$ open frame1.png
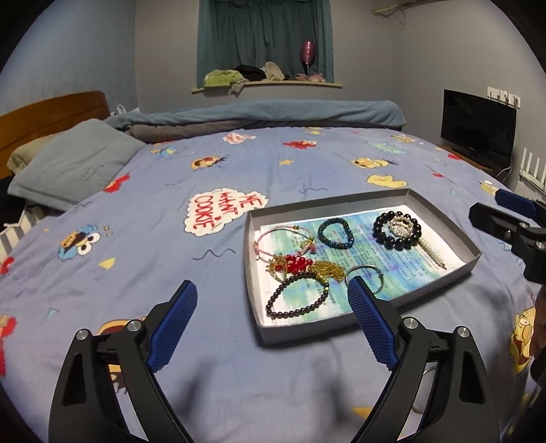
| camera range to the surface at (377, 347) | 7 cm |
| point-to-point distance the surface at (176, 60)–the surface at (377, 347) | 252 cm |
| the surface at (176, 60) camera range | 152 cm |
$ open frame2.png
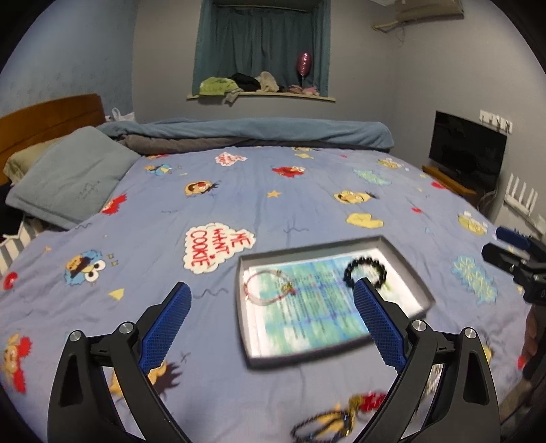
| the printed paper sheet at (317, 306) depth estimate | 31 cm |
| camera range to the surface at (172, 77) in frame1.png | 163 cm |
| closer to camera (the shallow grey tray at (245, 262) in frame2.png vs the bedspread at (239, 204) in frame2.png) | the shallow grey tray |
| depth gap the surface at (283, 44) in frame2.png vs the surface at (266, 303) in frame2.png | 171 cm |
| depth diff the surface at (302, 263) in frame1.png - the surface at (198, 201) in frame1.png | -15 cm |
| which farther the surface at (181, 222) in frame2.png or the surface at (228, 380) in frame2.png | the surface at (181, 222) in frame2.png |
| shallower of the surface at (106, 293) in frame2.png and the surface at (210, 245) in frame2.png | the surface at (106, 293) in frame2.png |
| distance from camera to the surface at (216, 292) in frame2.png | 33 cm |
